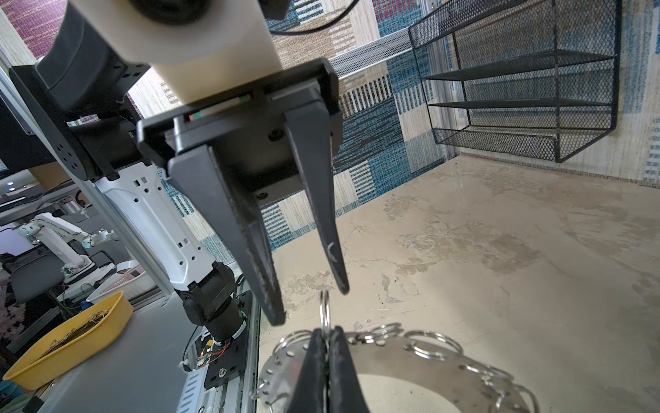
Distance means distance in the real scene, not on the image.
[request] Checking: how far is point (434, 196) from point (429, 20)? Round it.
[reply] 40 cm
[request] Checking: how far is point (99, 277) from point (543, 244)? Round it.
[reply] 150 cm
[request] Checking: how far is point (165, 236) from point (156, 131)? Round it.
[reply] 31 cm
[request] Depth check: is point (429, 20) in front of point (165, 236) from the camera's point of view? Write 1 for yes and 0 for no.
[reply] 0
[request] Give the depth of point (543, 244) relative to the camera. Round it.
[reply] 37 cm
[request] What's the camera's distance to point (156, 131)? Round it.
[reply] 11 cm
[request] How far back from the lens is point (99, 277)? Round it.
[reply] 101 cm
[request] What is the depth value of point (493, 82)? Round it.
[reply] 59 cm
